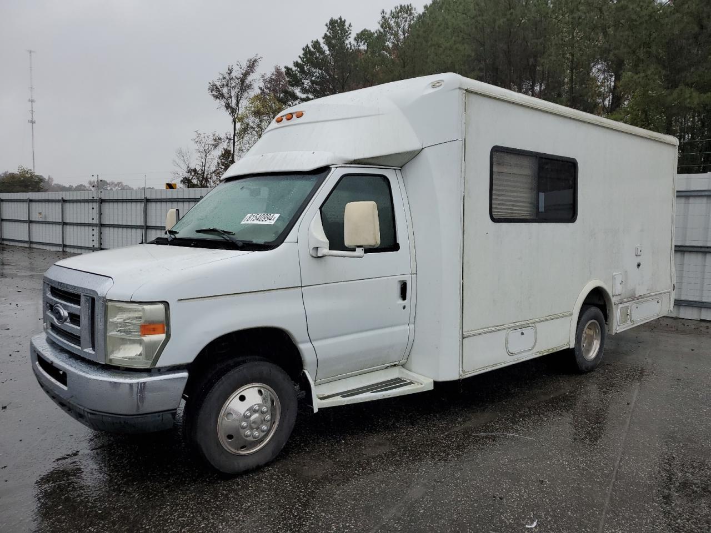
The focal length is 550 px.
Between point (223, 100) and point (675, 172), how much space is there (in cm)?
3000

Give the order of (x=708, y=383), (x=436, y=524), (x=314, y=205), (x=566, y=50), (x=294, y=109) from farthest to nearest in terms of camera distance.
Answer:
(x=566, y=50), (x=708, y=383), (x=294, y=109), (x=314, y=205), (x=436, y=524)

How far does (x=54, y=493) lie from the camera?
371cm

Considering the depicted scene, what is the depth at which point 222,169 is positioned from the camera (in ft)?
102

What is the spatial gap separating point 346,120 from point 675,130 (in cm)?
1545

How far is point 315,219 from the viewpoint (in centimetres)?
412

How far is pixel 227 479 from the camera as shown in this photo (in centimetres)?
387

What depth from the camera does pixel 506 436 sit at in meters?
4.72

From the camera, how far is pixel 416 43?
22422mm

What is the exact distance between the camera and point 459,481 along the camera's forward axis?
3895 millimetres

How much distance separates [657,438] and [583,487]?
4.29 feet

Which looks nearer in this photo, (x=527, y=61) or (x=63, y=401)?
(x=63, y=401)

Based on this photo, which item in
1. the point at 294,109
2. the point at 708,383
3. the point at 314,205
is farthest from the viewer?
the point at 708,383

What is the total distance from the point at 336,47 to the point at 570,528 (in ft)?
97.1

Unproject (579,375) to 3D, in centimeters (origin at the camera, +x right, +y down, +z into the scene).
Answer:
(268, 131, 655)

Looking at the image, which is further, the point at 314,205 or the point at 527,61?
the point at 527,61

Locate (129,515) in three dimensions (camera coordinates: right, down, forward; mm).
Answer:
(-1425, 1568, 3432)

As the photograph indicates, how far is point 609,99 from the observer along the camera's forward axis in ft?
66.4

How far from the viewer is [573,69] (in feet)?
64.1

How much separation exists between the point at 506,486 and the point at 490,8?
20.3m

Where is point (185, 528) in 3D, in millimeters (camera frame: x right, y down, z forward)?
(-1025, 1585, 3293)

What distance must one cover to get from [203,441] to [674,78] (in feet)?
58.2

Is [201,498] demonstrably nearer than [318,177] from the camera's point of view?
Yes
